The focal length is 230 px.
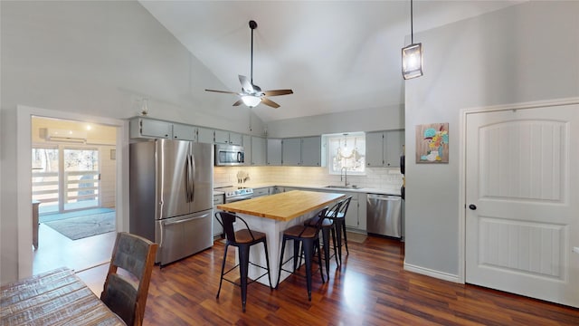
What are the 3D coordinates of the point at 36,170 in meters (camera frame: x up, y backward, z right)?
(-0.20, -6.02, -6.54)

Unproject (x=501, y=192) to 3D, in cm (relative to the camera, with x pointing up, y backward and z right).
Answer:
(-33, -258, 235)

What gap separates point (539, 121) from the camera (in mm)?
2410

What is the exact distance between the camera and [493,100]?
2.58 m

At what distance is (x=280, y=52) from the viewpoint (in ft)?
12.8

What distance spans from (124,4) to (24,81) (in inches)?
67.2

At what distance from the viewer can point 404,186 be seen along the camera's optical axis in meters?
3.21

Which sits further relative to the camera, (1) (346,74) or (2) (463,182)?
(1) (346,74)

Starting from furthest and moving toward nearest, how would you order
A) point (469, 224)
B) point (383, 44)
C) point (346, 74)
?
point (346, 74)
point (383, 44)
point (469, 224)

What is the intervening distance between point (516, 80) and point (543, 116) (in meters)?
0.45

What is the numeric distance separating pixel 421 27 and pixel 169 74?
3862 mm

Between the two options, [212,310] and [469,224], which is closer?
[212,310]

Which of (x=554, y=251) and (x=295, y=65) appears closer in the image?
(x=554, y=251)

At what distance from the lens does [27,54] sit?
264 cm

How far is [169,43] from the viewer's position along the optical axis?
4004 mm

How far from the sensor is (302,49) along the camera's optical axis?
3736 millimetres

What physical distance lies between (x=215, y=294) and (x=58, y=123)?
23.1ft

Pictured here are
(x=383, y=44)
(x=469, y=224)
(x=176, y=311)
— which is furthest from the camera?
(x=383, y=44)

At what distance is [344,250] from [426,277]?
1.18 metres

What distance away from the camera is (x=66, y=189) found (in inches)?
257

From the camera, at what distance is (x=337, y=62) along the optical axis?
3850 millimetres

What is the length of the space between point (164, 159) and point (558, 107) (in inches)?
179

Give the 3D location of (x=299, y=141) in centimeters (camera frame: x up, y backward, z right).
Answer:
(51, -559, 25)
